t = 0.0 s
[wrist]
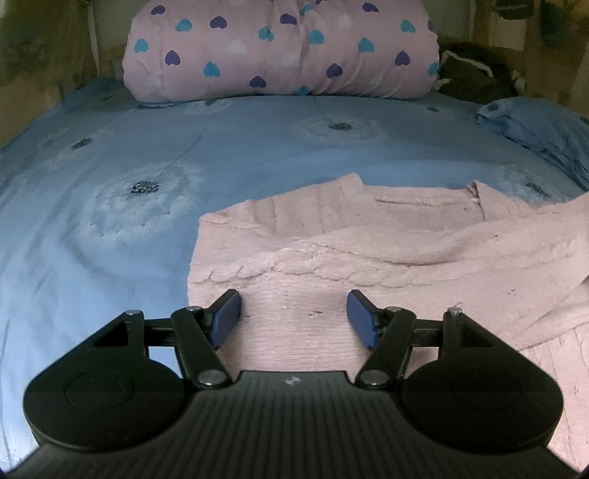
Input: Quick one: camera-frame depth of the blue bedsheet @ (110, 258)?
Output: 8.7 inches
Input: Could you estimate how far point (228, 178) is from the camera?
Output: 12.9 inches
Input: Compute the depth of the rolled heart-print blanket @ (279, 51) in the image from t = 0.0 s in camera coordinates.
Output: 21.5 inches
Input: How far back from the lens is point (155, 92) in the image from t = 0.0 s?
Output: 23.4 inches
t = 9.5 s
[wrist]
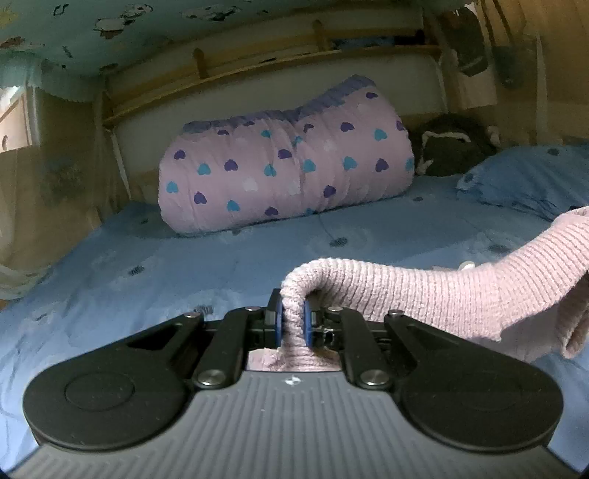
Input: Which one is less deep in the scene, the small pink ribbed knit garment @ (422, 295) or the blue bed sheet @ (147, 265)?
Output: The small pink ribbed knit garment
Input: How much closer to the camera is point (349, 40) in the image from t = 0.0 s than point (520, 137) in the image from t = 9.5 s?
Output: 9.4 inches
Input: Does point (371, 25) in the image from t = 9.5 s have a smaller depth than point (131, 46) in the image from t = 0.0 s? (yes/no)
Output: No
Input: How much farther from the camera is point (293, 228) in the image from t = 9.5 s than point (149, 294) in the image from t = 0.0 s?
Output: 24.5 inches
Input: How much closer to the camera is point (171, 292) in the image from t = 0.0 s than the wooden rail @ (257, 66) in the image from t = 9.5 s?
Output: 34.9 inches
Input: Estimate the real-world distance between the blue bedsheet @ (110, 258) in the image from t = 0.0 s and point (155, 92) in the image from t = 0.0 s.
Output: 22.7 inches
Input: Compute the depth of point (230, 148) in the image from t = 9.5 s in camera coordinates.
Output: 32.5 inches
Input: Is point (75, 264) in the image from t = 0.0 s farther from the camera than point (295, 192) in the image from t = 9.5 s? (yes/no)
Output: No
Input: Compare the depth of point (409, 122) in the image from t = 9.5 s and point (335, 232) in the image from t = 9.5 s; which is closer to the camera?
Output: Point (335, 232) in the image from t = 9.5 s
